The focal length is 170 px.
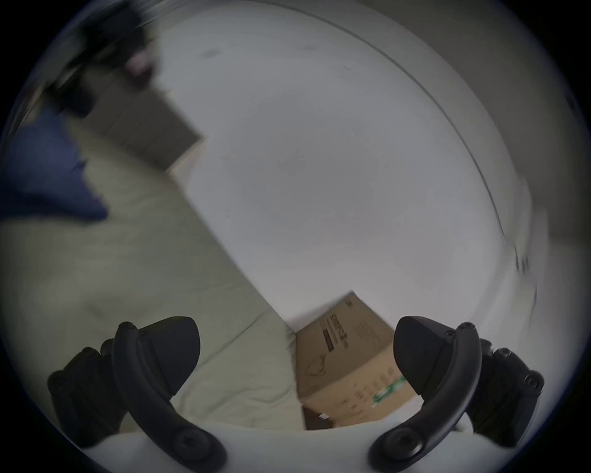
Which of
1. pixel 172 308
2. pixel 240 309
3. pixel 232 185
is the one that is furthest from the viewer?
pixel 232 185

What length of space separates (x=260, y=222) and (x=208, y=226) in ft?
1.080

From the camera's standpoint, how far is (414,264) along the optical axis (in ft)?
3.724

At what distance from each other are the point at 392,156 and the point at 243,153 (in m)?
1.122

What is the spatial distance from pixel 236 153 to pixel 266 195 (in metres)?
0.376

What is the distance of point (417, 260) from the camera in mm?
1135

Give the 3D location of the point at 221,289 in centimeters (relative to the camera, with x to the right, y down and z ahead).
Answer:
(-30.9, 21.8, 67.0)

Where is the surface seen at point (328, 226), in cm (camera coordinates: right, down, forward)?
(21.5, -6.8, 112.1)

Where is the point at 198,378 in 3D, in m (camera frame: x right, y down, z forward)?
(-0.221, 0.323, 0.271)

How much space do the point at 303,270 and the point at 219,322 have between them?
689 mm

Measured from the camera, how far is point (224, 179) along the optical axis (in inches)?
42.57

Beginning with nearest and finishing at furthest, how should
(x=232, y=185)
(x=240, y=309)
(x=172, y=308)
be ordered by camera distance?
1. (x=172, y=308)
2. (x=240, y=309)
3. (x=232, y=185)

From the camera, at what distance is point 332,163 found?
111.7 cm

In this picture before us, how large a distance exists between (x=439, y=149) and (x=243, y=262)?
196.3cm

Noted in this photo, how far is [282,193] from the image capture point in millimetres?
1105

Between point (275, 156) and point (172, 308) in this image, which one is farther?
point (275, 156)

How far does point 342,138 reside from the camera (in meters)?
1.117

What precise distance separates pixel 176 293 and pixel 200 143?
1117 millimetres

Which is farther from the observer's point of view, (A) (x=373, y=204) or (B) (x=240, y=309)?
(A) (x=373, y=204)

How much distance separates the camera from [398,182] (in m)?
1.133

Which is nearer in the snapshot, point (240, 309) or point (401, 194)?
point (240, 309)

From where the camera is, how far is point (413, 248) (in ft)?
3.729

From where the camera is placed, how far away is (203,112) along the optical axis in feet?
3.460
